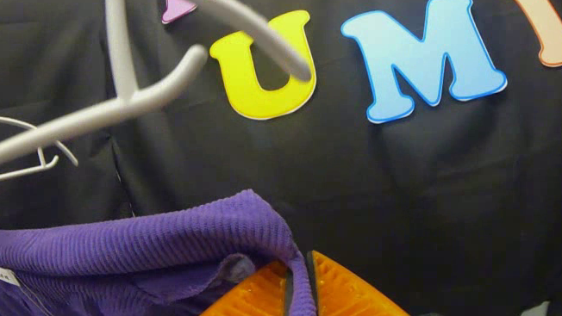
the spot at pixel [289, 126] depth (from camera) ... 653mm.
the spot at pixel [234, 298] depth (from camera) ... 107mm.
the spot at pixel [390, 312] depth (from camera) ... 89mm.
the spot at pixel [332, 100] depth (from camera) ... 606mm.
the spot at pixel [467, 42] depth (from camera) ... 455mm.
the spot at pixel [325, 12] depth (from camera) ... 599mm.
